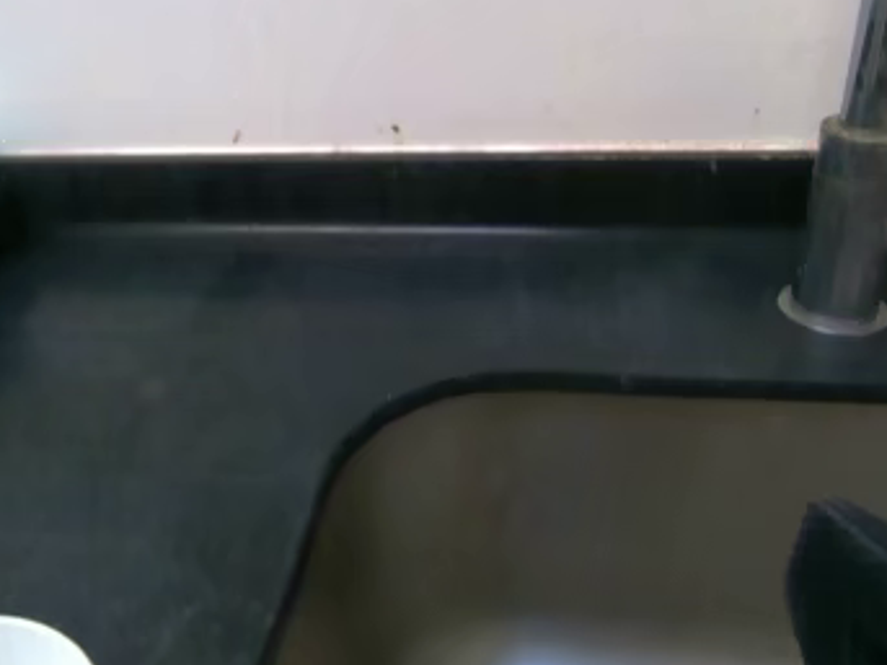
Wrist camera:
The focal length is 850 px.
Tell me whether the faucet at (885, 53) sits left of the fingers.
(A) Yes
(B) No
B

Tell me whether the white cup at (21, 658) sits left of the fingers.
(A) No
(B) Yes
B

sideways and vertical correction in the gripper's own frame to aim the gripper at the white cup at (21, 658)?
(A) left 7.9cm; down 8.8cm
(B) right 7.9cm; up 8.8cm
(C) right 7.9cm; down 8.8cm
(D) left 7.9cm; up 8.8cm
A

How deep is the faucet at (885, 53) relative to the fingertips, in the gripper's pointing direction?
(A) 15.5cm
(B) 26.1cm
B

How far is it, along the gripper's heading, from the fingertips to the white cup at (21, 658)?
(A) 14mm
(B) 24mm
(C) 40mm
C

